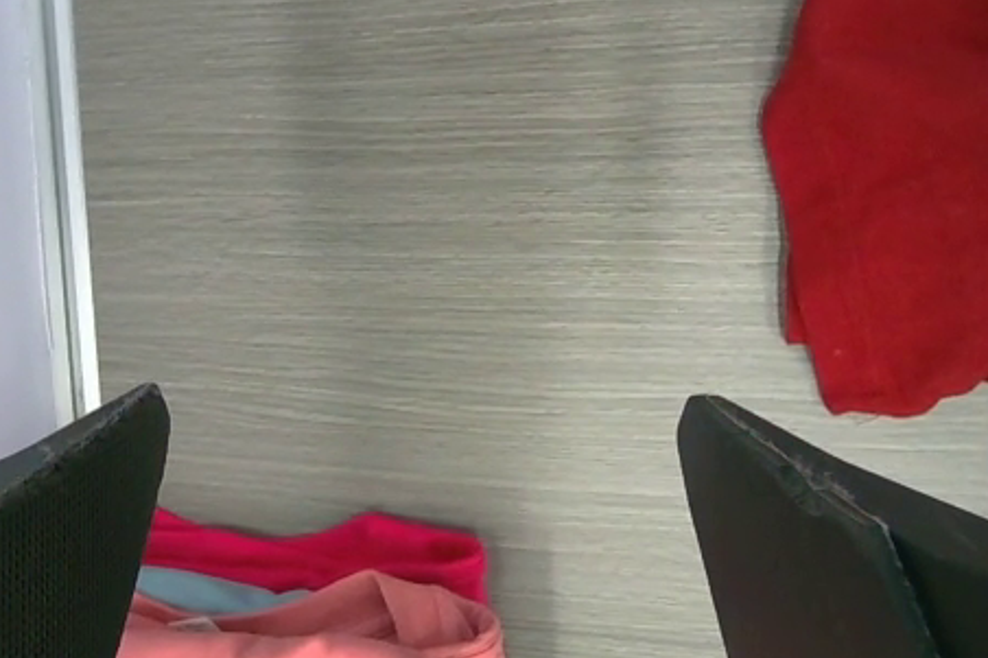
Relative to the hand, does the red cloth located at (956,123) fall on the left or right? Answer: Right.
Would moving the gripper 30 cm in its pointing direction leave it still before the red cloth located at (956,123)? Answer: No.
